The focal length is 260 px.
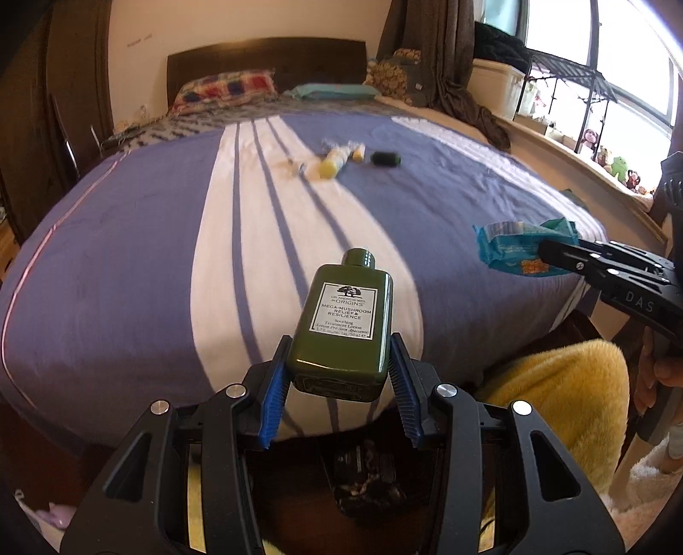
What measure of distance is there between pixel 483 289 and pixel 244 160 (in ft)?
1.554

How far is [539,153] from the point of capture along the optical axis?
84.6cm

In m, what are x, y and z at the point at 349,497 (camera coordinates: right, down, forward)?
(0.014, 0.482, 0.425)

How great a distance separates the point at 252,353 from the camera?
199 millimetres

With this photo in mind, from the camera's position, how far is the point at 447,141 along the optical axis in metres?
0.719

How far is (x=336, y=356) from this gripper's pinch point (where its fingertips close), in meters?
0.034

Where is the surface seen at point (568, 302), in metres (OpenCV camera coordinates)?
(0.403, 0.046, 0.342)

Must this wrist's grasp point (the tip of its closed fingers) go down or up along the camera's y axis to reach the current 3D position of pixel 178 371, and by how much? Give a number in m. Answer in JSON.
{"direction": "down", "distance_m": 0.045}

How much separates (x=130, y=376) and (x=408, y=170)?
0.493 m

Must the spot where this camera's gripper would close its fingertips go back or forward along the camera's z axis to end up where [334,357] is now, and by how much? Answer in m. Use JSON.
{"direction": "back", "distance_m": 0.034}

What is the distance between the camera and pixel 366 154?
49.8 centimetres

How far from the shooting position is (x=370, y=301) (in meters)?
0.115

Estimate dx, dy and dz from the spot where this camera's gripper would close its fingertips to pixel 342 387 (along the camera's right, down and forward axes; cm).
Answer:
(0.0, 0.9, -3.3)

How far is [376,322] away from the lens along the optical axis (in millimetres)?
108

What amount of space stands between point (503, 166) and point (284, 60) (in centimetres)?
165.3

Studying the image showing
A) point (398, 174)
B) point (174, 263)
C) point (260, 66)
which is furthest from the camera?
point (260, 66)

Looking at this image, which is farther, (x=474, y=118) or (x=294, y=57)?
(x=294, y=57)

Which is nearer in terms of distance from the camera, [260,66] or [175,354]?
[175,354]

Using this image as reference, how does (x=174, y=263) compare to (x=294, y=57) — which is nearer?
(x=174, y=263)

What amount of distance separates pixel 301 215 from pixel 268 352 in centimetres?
17.0

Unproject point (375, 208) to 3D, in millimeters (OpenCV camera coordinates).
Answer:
(41, -86, 325)

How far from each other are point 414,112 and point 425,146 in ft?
2.617

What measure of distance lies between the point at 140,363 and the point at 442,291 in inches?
11.48

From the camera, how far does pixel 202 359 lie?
187mm

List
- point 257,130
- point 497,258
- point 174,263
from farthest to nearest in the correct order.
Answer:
point 257,130
point 174,263
point 497,258

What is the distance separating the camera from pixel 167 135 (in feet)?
2.624

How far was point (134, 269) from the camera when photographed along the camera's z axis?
22.9 cm
